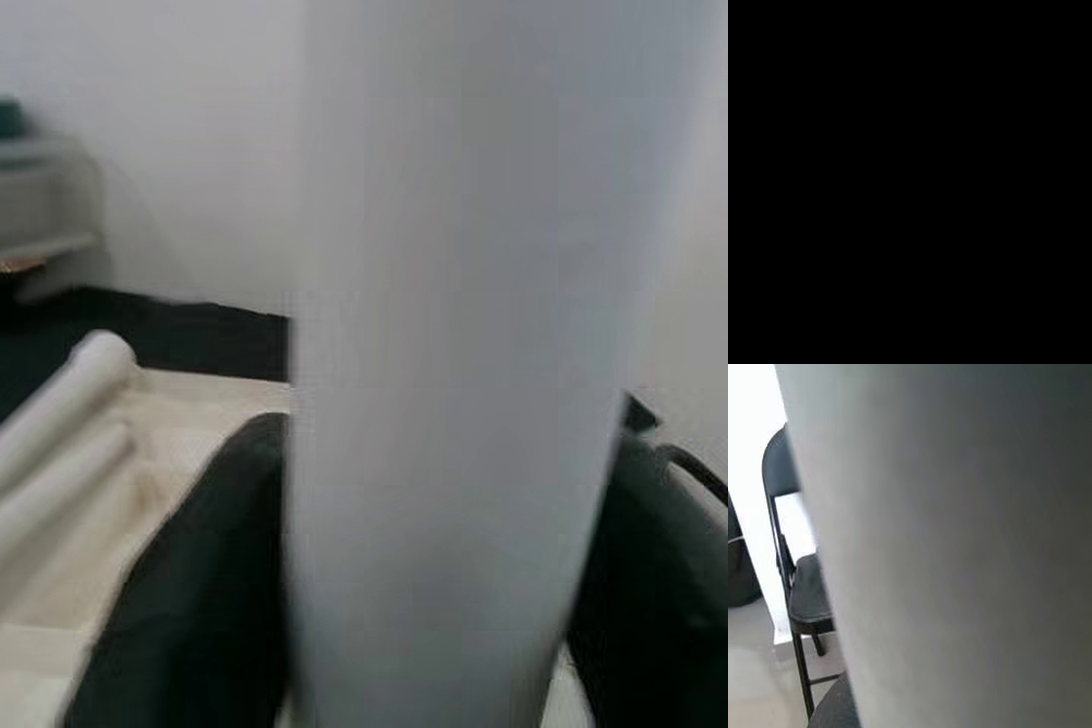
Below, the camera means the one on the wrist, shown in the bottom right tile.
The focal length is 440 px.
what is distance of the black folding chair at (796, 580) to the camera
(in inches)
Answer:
38.9in.
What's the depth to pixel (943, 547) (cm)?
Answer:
5.1cm.
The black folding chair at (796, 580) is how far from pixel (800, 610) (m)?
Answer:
0.119m.
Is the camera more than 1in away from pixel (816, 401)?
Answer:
Yep.
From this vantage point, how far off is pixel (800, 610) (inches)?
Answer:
34.8in.
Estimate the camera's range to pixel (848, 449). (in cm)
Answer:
5.4cm.
